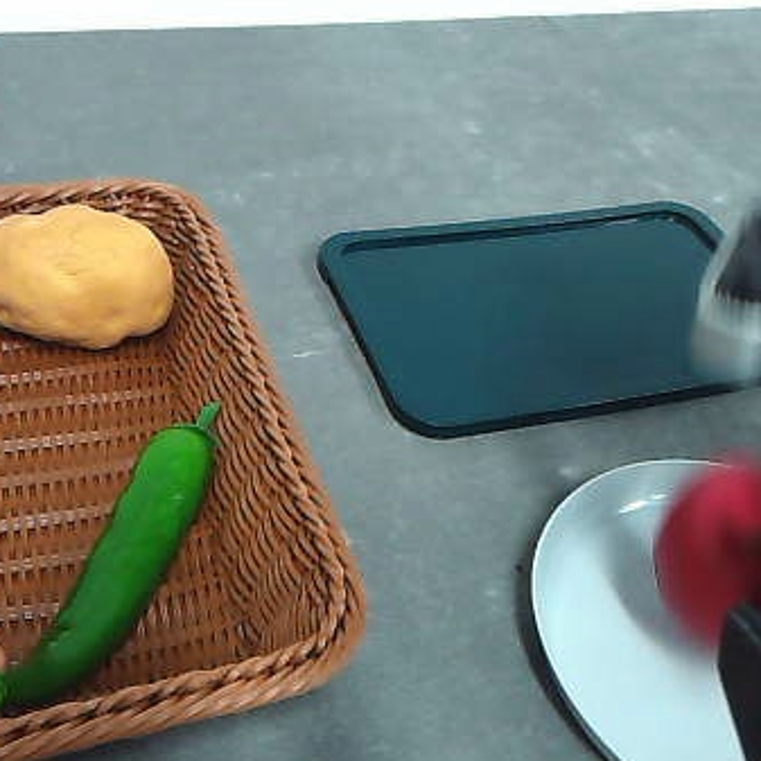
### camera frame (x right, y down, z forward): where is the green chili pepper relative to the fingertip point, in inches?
[-3.0, 0.7, 10.9]

